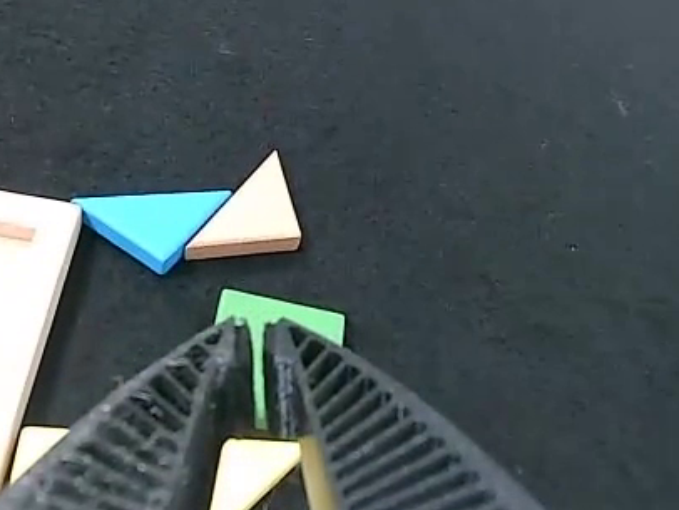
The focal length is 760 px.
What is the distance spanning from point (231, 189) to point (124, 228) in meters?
0.037

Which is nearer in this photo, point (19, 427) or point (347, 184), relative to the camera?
point (19, 427)

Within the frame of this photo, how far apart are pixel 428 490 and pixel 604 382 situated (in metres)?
0.149

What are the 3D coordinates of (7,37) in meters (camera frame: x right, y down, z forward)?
(-0.108, -0.071, 0.240)

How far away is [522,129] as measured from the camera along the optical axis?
10.73 inches

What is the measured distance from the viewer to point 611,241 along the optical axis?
255 mm

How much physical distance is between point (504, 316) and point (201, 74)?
4.94 inches

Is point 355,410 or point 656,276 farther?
point 656,276

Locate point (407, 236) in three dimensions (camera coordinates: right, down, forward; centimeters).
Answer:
(2.1, -0.6, 23.6)

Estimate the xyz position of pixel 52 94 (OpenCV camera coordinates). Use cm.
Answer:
(-9.0, -5.0, 23.2)

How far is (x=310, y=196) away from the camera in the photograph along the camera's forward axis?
0.235 metres

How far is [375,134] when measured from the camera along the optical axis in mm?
255

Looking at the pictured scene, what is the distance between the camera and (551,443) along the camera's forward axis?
212 mm

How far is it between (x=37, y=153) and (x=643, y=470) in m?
0.192

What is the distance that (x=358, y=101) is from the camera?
0.857 feet

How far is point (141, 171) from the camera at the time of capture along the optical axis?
8.87 inches

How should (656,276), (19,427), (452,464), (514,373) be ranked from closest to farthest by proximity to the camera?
(452,464), (19,427), (514,373), (656,276)

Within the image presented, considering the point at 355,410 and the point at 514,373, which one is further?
the point at 514,373

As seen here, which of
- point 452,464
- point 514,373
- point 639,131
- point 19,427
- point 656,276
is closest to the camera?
point 452,464

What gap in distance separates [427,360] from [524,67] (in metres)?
0.134

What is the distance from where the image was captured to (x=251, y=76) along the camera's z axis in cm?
25.6

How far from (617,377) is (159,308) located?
133 millimetres

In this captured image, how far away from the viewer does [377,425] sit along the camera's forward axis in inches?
4.09
